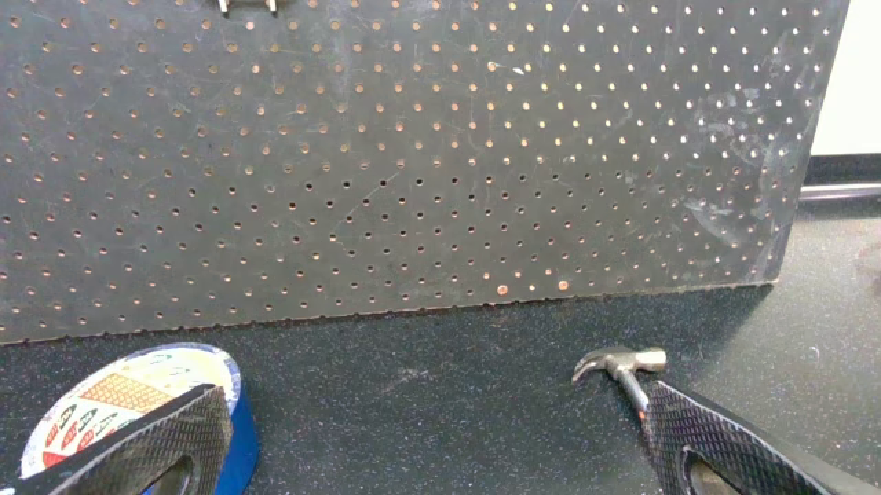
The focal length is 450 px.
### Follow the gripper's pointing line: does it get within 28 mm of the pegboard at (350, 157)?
no

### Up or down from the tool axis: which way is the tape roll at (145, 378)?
down

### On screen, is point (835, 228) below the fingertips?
no

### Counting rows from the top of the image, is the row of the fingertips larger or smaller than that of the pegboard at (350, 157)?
larger

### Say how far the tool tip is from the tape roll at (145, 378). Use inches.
8.5

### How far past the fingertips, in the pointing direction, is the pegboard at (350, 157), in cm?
22.7

